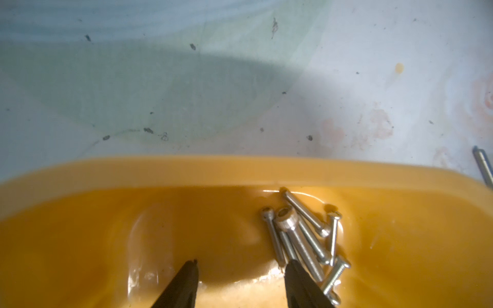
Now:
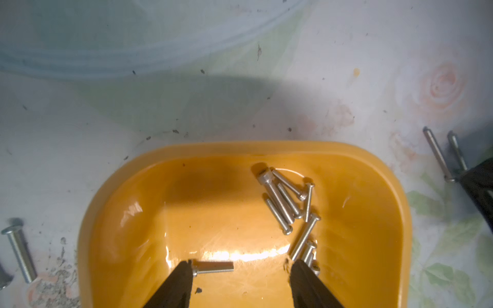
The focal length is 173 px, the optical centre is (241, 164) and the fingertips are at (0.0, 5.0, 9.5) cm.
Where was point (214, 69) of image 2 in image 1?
[210, 45]
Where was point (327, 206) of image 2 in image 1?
[359, 245]
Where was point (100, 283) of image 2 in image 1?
out of view
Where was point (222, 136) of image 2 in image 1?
[217, 141]
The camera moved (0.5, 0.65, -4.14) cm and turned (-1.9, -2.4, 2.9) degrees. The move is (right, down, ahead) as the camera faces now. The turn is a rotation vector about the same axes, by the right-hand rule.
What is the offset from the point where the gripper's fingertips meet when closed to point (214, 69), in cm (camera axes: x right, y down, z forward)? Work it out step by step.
Match in image 1: (210, 45)
Lens distortion: small
Without the rotation = (210, 45) rotated by (1.9, 2.4, -2.9) degrees = (211, 39)
Disparity in y = 39 - 69 = -30 px
Pixels from centre = 39 - 164 = -125 px
Depth = (focal length * move down - pixels from centre * move ahead) / disparity = (173 * 0.65 - (-125) * (-4.14)) / (-30) = (112.45 - 517.5) / (-30) = -405.05 / (-30) = 13.5 cm
Right of the camera: about -2.1 cm
Down from the camera: about -6.9 cm
From the fingertips = (right, down, depth) - fingertips = (-2.1, -6.9, 13.5) - (0.0, 5.0, 9.5) = (-2.1, -11.9, 4.0) cm
If I closed now, would that point be between the fingertips? no
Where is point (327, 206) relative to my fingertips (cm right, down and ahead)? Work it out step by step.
Match in image 1: (359, 245)
Lens distortion: small
Without the rotation = (359, 245) rotated by (1.9, 2.4, -2.9) degrees = (372, 234)
Disparity in x = 372 - 327 = 45 px
Pixels from centre = 372 - 241 = 131 px
Depth = (focal length * move right - pixels from centre * move ahead) / disparity = (173 * 0.5 - 131 * (-4.14)) / 45 = (86.5 - (-542.34)) / 45 = 628.84 / 45 = 14.0 cm
Right of the camera: about 7.0 cm
Down from the camera: about 3.2 cm
From the fingertips = (right, down, depth) - fingertips = (7.0, 3.2, 14.0) - (0.0, 5.0, 9.5) = (7.0, -1.8, 4.5) cm
If I closed now, would that point be between the fingertips? no
